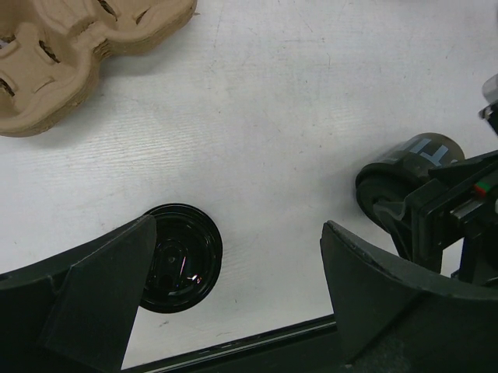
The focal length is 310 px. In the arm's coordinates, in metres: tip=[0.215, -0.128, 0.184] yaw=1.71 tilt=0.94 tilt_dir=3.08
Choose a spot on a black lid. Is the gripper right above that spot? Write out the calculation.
Black lid: at (185, 267)
Going straight down, the gripper lands at: (203, 211)
Gap right in the image ≈ -0.016 m
Gap up in the image ≈ -0.052 m
Image right, in the arm's axes = (cos(yaw), sin(yaw)) = (cos(1.71), sin(1.71)) = (-0.139, 0.990)
Image up, in the arm's axes = (-sin(yaw), cos(yaw)) = (-0.990, -0.139)
Move = gap right × image right + gap up × image up = -0.016 × (-0.139, 0.990) + (-0.052) × (-0.990, -0.139) = (0.054, -0.009) m
Goal = tip + move = (0.215, -0.128) + (0.054, -0.009) = (0.269, -0.137) m
Distance to move = √(0.054² + (-0.009)²) = 0.055 m
Lined up (within 0.02 m)? 0.055 ≥ 0.02, so no
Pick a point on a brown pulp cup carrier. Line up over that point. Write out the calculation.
Brown pulp cup carrier: at (56, 42)
Going straight down, the gripper lands at: (203, 211)
Gap right in the image ≈ -0.121 m
Gap up in the image ≈ 0.134 m
Image right, in the arm's axes = (cos(yaw), sin(yaw)) = (cos(1.71), sin(1.71)) = (-0.139, 0.990)
Image up, in the arm's axes = (-sin(yaw), cos(yaw)) = (-0.990, -0.139)
Move = gap right × image right + gap up × image up = -0.121 × (-0.139, 0.990) + 0.134 × (-0.990, -0.139) = (-0.116, -0.138) m
Goal = tip + move = (0.215, -0.128) + (-0.116, -0.138) = (0.099, -0.266) m
Distance to move = √((-0.116)² + (-0.138)²) = 0.180 m
Lined up already (within 0.02 m)? 0.180 ≥ 0.02, so no
